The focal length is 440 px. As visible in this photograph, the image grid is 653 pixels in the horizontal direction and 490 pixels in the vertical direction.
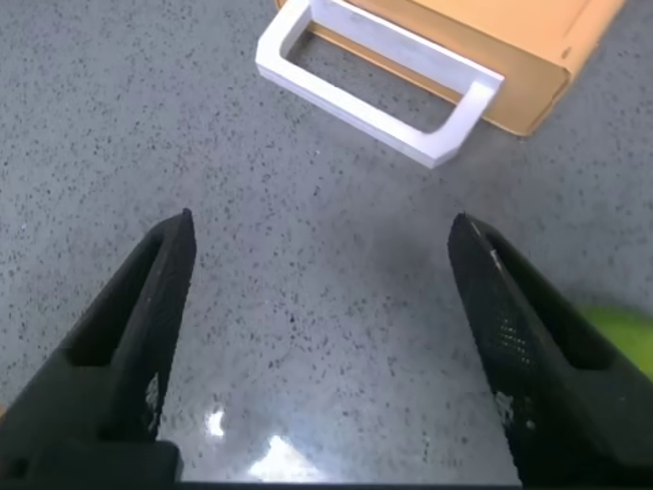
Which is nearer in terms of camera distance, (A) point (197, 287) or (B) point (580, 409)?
(B) point (580, 409)

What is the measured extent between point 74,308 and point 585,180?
1.159ft

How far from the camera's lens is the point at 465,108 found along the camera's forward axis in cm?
26.2

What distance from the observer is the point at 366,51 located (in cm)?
30.3

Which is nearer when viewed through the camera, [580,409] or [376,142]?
[580,409]

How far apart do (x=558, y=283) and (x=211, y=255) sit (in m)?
0.22

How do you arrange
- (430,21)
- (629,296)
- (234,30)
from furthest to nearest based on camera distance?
1. (234,30)
2. (629,296)
3. (430,21)

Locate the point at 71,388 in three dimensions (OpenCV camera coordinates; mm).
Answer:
(-42, 24, 68)

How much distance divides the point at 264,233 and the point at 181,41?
0.17m

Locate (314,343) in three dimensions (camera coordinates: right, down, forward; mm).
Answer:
(-8, 63, 282)

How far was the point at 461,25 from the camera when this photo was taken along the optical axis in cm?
23.5

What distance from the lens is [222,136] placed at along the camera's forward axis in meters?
0.32

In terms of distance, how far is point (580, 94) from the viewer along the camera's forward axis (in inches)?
11.94

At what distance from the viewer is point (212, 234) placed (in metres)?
0.30

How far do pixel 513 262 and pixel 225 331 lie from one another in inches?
8.64

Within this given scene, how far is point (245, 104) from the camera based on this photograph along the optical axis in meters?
0.32

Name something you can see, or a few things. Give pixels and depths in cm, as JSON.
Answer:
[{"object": "handle", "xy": [380, 94], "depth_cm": 31.5}]

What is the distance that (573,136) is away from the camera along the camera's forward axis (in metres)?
0.30
